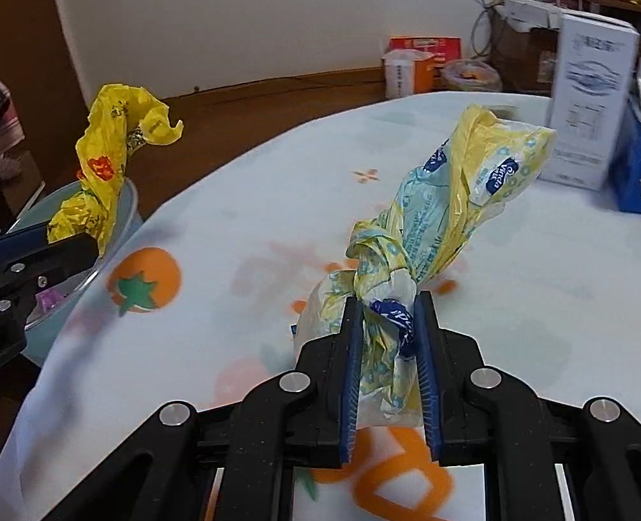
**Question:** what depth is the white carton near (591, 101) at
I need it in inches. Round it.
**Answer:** Somewhere near 8 inches.

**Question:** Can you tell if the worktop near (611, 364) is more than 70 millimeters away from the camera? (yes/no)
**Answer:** yes

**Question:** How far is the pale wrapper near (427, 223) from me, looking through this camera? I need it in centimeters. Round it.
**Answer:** I'd say 14 centimeters.

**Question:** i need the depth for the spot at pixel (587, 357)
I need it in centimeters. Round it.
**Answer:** That's 17 centimeters.

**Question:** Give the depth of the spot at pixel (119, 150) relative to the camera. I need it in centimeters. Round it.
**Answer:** Roughly 19 centimeters from the viewpoint.

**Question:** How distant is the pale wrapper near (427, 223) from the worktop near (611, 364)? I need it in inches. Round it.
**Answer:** It's about 5 inches.

